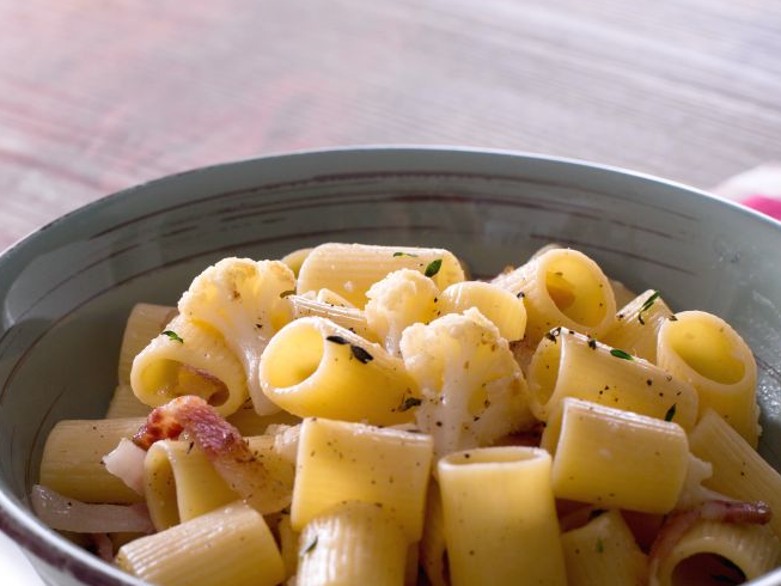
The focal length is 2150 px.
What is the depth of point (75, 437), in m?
0.391
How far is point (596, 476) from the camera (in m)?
0.344
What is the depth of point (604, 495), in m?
0.345
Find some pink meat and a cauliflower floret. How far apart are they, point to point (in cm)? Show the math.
Pink meat: pixel (215, 449), depth ≈ 35.9 cm
Cauliflower floret: pixel (243, 311), depth ≈ 38.4 cm
Difference in the image plane ≈ 2.5 cm
Depth difference = 38.4 - 35.9 = 2.5 cm
Total distance = √(difference in the image plane² + depth difference²) = √(2.5² + 2.5²) = 3.5 cm
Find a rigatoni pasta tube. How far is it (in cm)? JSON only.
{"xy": [502, 537], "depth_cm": 33.3}
